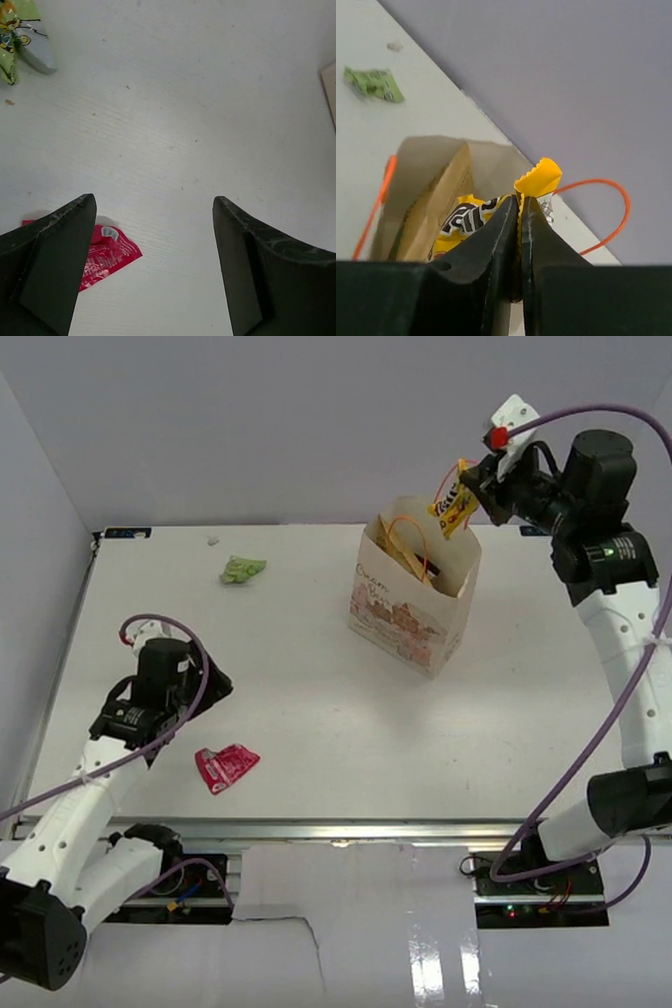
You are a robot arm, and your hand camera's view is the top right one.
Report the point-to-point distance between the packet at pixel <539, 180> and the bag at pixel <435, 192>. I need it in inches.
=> It comes to 8.2 inches.
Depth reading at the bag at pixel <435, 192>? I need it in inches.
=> I'd estimate 13.4 inches.
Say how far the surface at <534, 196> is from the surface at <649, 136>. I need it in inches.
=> Looks like 16.0 inches.
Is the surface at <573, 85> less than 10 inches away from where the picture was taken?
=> No
